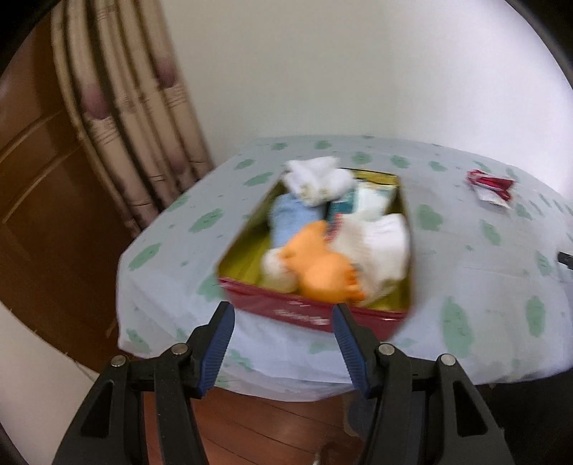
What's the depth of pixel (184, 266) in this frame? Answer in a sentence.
The depth of pixel (184, 266) is 0.275 meters.
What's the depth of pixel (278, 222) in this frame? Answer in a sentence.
The depth of pixel (278, 222) is 0.266 meters.
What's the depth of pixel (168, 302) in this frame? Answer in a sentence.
The depth of pixel (168, 302) is 0.251 meters.
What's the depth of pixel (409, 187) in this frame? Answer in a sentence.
The depth of pixel (409, 187) is 0.347 meters.
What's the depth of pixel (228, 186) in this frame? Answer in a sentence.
The depth of pixel (228, 186) is 0.434 meters.
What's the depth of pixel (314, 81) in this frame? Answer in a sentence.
The depth of pixel (314, 81) is 0.488 meters.
